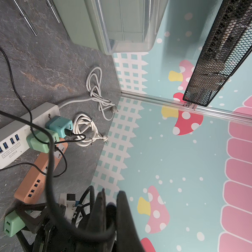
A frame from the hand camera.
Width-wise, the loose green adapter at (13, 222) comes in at 1.7 in.
